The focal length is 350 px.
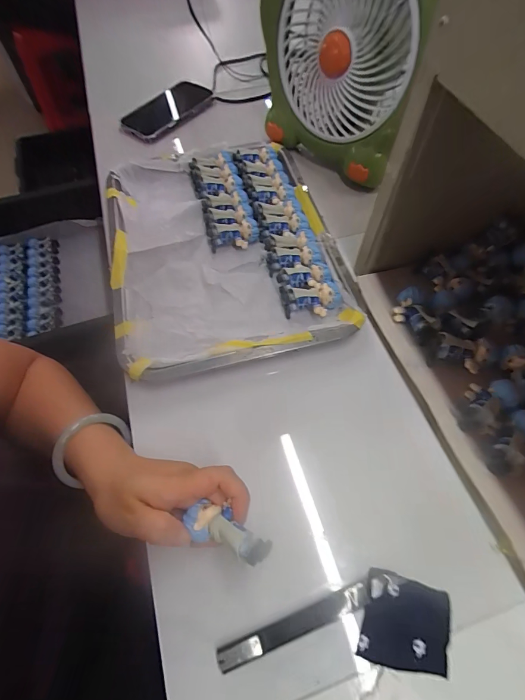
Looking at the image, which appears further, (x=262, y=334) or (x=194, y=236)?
(x=194, y=236)

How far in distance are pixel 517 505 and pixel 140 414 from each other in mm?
335

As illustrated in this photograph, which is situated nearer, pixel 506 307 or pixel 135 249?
pixel 506 307

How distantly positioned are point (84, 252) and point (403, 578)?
860 millimetres

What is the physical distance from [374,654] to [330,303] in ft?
0.964

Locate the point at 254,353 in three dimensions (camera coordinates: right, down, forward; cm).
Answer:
(-0.8, 0.4, 34.0)

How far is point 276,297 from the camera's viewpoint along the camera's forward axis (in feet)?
1.287

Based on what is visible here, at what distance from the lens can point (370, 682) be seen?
23.9 centimetres

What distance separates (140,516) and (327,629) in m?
0.160

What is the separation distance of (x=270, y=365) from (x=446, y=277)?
20.8 cm

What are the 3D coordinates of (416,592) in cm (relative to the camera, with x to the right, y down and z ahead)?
(11.7, 18.5, 26.5)

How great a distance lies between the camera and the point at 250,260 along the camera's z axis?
1.374 ft

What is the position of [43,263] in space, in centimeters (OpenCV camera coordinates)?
(-48.4, -19.2, 76.7)

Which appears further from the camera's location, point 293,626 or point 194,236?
point 194,236

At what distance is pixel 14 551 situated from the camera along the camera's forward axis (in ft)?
1.245

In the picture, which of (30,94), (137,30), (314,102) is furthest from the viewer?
(30,94)

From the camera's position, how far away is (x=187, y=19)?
0.580 meters

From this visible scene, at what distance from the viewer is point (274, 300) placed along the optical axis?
392 millimetres

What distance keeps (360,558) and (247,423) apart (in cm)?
14.9

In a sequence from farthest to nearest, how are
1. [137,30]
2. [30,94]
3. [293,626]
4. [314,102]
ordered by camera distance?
[30,94] → [137,30] → [314,102] → [293,626]

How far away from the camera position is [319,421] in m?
0.346

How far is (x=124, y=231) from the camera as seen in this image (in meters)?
0.416

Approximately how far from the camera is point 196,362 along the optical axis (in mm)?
338
